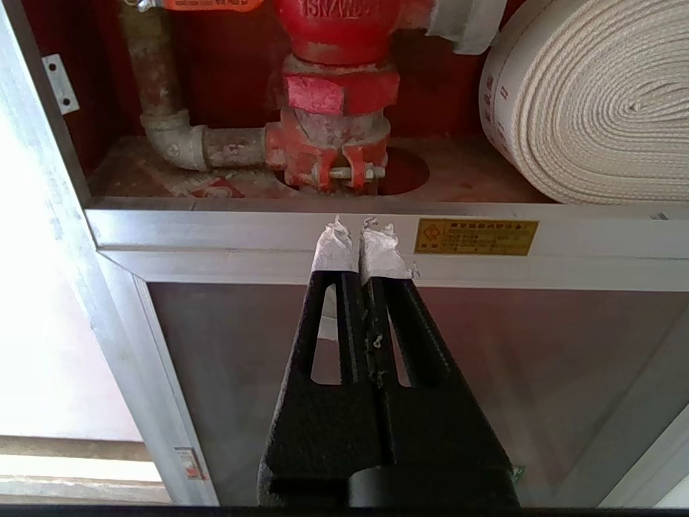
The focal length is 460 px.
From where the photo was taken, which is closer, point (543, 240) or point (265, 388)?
point (543, 240)

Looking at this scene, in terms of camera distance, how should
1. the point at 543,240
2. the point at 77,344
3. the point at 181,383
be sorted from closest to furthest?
the point at 543,240 → the point at 181,383 → the point at 77,344

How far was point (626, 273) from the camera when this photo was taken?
1.286ft

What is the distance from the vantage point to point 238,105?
436 millimetres

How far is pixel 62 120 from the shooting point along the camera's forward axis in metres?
0.320

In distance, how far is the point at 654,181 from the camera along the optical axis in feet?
1.235

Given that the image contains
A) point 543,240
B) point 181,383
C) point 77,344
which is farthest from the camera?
point 77,344

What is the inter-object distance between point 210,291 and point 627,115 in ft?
1.179

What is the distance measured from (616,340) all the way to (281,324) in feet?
1.043

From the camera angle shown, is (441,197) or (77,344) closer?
(441,197)

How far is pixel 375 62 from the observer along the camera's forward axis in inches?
13.56

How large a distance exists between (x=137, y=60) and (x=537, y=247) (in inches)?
13.72

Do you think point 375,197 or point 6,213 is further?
point 6,213

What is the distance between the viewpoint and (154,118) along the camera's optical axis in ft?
1.259

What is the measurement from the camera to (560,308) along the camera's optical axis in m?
0.424

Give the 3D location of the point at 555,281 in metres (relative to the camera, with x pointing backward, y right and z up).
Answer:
(-0.396, 0.175, -0.019)

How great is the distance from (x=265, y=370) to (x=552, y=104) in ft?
1.168

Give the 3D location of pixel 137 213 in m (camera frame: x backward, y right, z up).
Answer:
(-0.360, -0.165, 0.036)

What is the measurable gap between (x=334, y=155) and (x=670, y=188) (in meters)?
0.267

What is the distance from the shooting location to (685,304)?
0.420m

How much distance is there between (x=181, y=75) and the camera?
38.6 centimetres

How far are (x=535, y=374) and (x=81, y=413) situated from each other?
0.892 metres

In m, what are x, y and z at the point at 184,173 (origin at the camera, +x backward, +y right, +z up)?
(-0.421, -0.148, 0.079)
